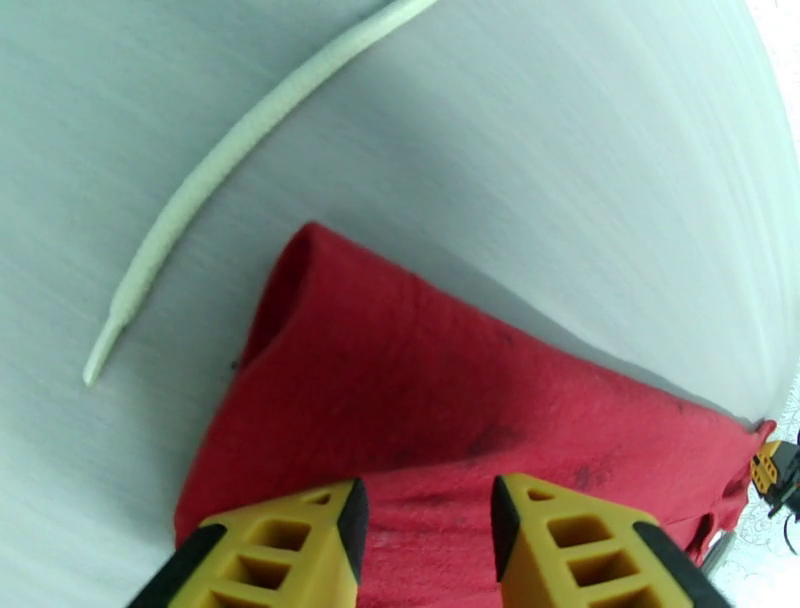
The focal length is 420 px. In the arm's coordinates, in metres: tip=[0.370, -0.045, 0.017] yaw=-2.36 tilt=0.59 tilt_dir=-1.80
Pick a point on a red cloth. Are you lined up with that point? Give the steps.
Red cloth: at (373, 376)
Spot straight below the gripper: (402, 483)
Error right in the picture ≈ -0.007 m
Error up in the picture ≈ 0.031 m
Picture right, in the arm's axes = (cos(yaw), sin(yaw)) = (cos(-2.36), sin(-2.36)) = (-0.710, -0.704)
Picture up, in the arm's axes = (-sin(yaw), cos(yaw)) = (0.704, -0.710)
Move = error right × picture right + error up × picture up = -0.007 × (-0.710, -0.704) + 0.031 × (0.704, -0.710) = (0.027, -0.017) m
Goal = tip + move = (0.370, -0.045) + (0.027, -0.017) = (0.397, -0.062) m
Distance to move = √(0.027² + (-0.017)²) = 0.032 m
Lined up (within 0.02 m)? 0.032 ≥ 0.02, so no
